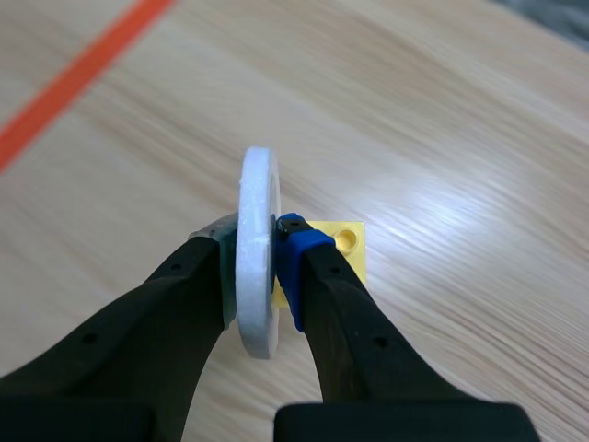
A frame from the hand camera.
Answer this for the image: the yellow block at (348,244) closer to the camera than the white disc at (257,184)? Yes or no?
No
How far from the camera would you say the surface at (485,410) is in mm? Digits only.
45
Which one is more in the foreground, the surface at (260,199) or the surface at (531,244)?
surface at (260,199)
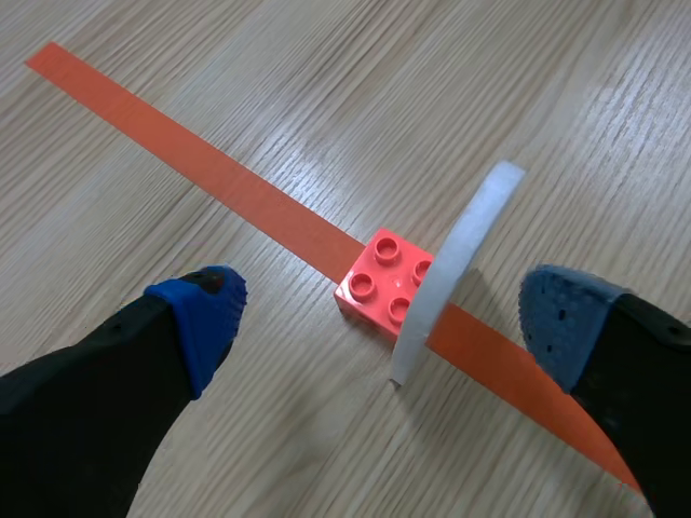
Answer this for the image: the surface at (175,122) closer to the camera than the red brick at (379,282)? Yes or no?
No
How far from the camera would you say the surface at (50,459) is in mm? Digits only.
63
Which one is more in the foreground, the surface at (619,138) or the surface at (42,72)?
surface at (619,138)
